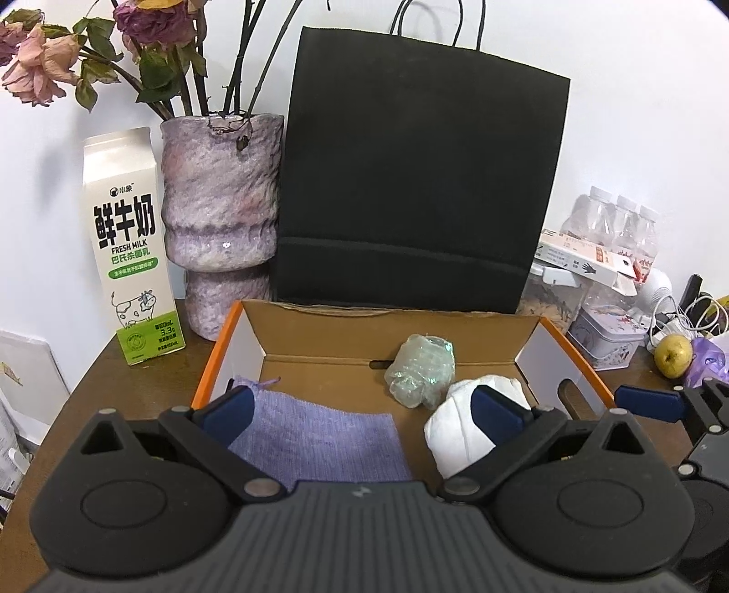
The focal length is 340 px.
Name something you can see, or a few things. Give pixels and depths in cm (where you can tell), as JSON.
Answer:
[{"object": "open cardboard box", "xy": [318, 340], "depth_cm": 33.4}, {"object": "black paper bag", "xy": [419, 182], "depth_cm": 28.3}, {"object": "crumpled clear plastic wad", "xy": [421, 373]}, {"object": "folded purple cloth", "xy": [318, 438], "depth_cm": 24.2}, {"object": "milk carton", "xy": [130, 246], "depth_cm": 25.2}]

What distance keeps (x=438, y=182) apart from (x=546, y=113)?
0.12 meters

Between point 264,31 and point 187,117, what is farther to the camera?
point 264,31

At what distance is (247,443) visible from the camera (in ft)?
0.64

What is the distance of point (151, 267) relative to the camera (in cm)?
27.6

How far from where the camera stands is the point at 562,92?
223 mm

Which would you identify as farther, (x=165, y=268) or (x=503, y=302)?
(x=503, y=302)

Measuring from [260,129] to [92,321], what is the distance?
48.0 centimetres

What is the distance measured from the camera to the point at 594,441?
6.8 cm

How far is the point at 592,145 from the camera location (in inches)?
14.07

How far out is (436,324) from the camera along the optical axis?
33.4 cm

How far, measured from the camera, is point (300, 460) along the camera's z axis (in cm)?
21.3

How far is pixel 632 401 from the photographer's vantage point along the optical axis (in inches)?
6.21

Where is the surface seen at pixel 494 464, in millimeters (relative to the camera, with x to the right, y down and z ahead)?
(30, 36, 67)

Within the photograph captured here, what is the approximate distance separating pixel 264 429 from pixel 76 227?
46.1 cm

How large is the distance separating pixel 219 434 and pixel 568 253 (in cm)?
36.5

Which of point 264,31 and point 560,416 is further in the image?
point 264,31

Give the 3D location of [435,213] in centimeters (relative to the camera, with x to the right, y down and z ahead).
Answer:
(6.6, -8.3, 29.6)
